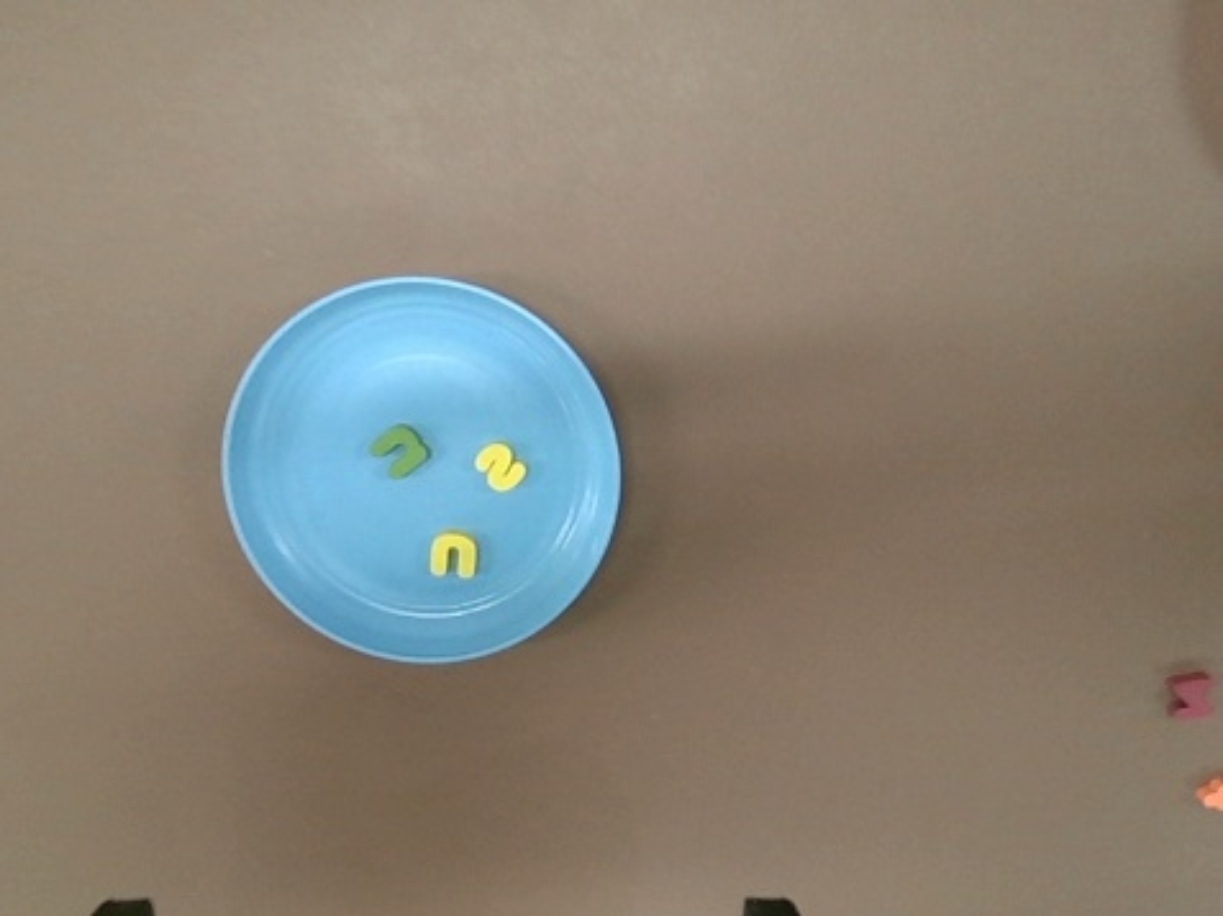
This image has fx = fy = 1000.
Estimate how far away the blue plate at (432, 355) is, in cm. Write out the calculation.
True size ≈ 19.7 cm
Opposite edges: (224, 469), (619, 469)
Size in the image = 619 − 224 = 395 px
Depth = focal length × true size ÷ size in the image = 1000 × 19.7 ÷ 395 = 49.9 cm
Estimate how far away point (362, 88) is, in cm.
46.1
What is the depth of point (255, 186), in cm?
47.6
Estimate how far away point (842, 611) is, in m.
0.537
